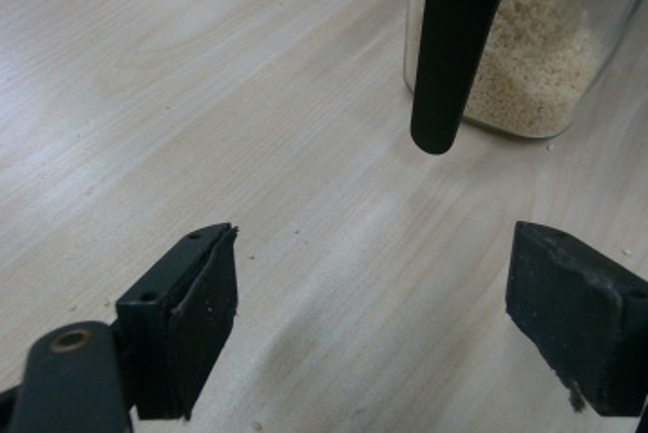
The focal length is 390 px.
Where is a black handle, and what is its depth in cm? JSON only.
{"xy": [458, 20], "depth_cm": 10.0}
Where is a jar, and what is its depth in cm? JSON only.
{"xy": [554, 37], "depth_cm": 12.9}
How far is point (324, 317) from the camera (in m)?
0.13
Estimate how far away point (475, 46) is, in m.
0.10
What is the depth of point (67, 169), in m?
0.17
